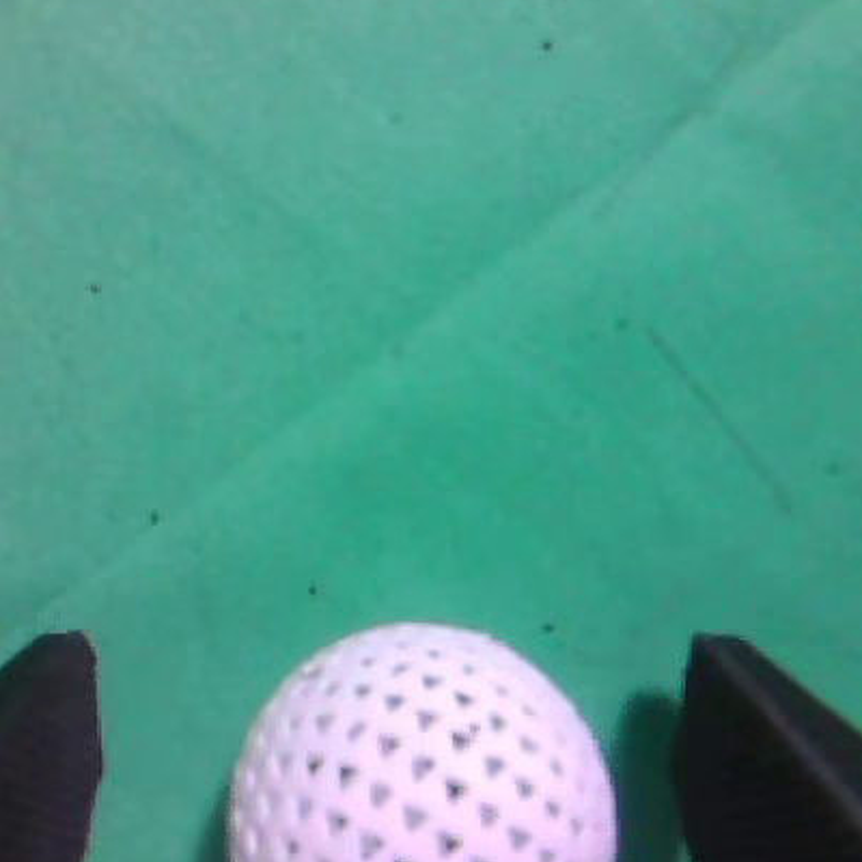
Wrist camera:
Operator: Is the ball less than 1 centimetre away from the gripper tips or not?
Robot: No.
